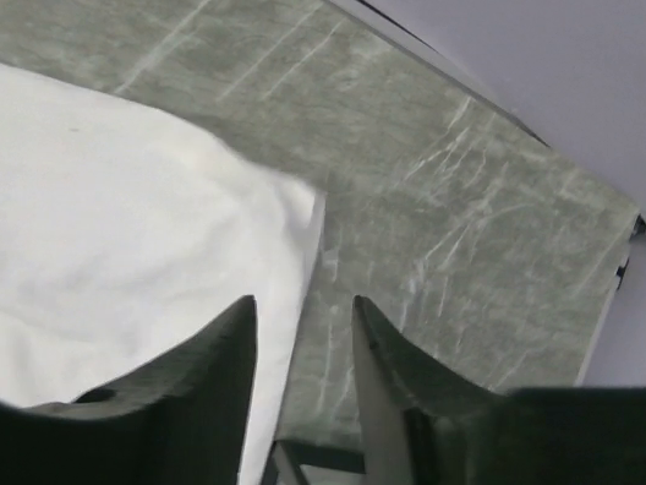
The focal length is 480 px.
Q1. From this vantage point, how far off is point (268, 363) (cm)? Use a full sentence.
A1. The camera is separated from point (268, 363) by 28.4 cm.

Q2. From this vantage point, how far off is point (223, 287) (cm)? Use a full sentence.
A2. The camera is separated from point (223, 287) by 27.7 cm.

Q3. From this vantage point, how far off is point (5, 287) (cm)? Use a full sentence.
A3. The camera is separated from point (5, 287) by 24.7 cm.

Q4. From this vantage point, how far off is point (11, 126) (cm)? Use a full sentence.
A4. The camera is separated from point (11, 126) by 24.8 cm.

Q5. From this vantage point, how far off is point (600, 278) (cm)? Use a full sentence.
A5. The camera is separated from point (600, 278) by 35.0 cm.

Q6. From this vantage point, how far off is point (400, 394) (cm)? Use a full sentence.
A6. The camera is separated from point (400, 394) by 7.5 cm.

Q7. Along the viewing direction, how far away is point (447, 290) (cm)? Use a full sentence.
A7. From the lens, point (447, 290) is about 31.6 cm away.

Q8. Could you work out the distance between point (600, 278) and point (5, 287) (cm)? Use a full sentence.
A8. The actual distance between point (600, 278) and point (5, 287) is close to 38.2 cm.

